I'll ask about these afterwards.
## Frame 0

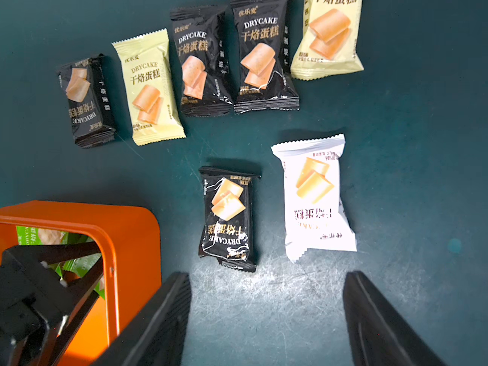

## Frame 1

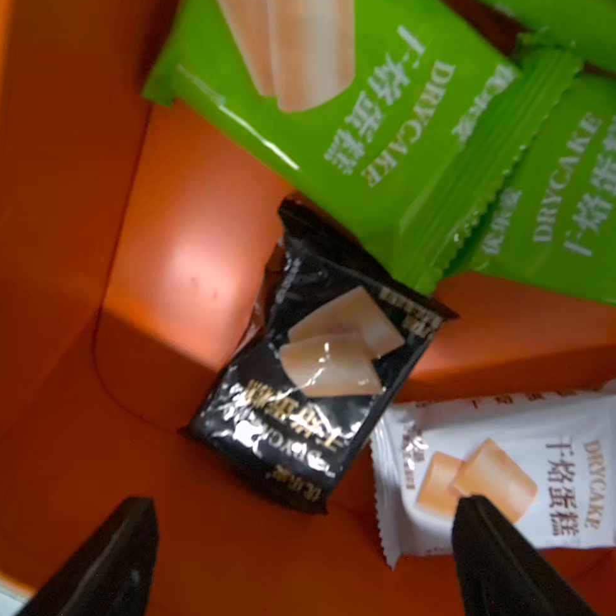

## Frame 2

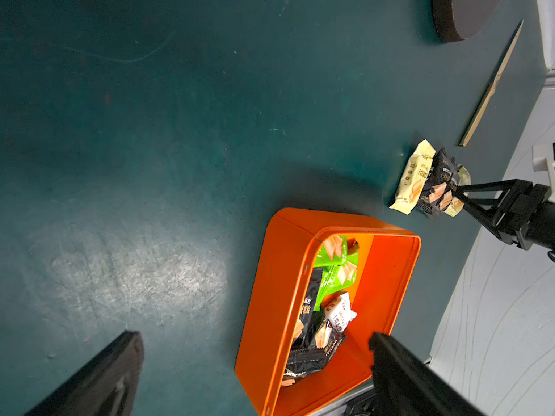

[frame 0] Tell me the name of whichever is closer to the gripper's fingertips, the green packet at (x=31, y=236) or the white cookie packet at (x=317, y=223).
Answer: the white cookie packet
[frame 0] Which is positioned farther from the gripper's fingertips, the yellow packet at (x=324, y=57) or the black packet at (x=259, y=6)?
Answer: the black packet
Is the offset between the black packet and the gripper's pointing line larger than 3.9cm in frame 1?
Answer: no
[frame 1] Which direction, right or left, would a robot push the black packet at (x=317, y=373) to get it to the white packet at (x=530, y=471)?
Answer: right
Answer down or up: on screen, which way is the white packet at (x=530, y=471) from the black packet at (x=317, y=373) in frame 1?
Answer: down
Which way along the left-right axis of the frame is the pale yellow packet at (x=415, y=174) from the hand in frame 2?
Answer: right
